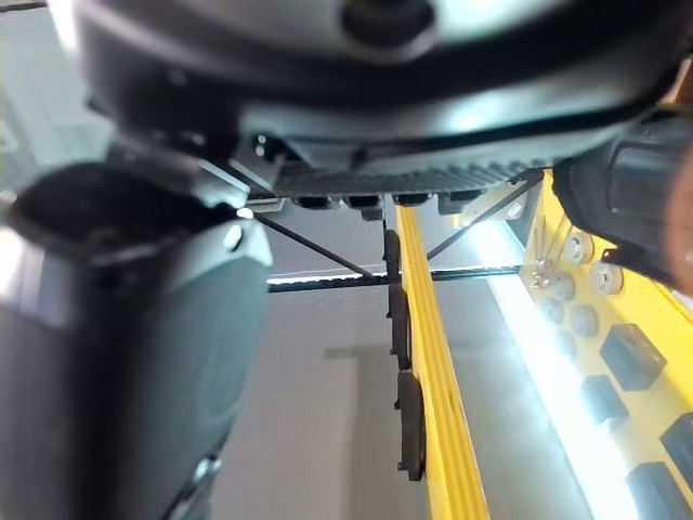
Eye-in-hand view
Operator: Tell me the distance from the camera to pixel (206,441). No need to be exact.
Robot: 7 cm
Operator: Tell me the distance from the camera to pixel (642,57). No need to be exact.
Robot: 5 cm
Operator: Tell me the distance from the camera to pixel (650,229). No need to be exact.
Robot: 24 cm
Operator: Tell me the distance from the camera to pixel (316,192). No need to be exact.
Robot: 8 cm
Operator: Tell me the distance from the camera to pixel (235,228). No need to be exact.
Robot: 6 cm
Operator: Tell me the distance from the camera to pixel (130,446). No need to be exact.
Robot: 5 cm
